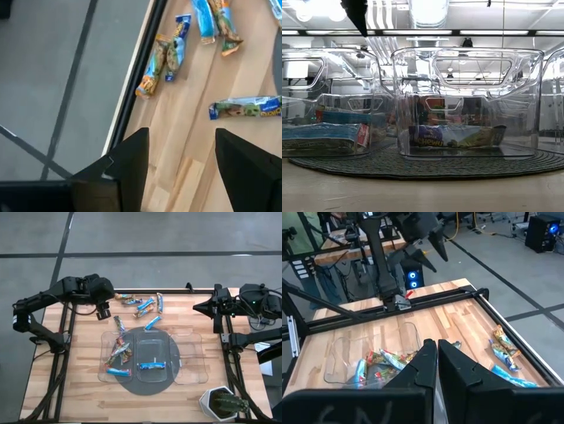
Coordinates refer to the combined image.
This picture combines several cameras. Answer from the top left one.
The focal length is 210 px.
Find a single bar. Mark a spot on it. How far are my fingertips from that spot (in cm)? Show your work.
Where the fingertips would meet: pixel (182, 136), depth: about 11.0 cm
Single bar: pixel (251, 108), depth: about 34.1 cm
Ahead = object depth - fingertip depth = 34.1 - 11.0 = 23.1 cm
Right of the fingertips: about 13.5 cm
Down from the fingertips: about -0.6 cm
Straight-line distance = sqrt(ahead^2 + right^2 + down^2) = sqrt(23.1^2 + 13.5^2 + (-0.6)^2) = 26.8 cm
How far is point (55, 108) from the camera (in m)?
1.766
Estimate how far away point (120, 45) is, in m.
1.519
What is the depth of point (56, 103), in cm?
175.9
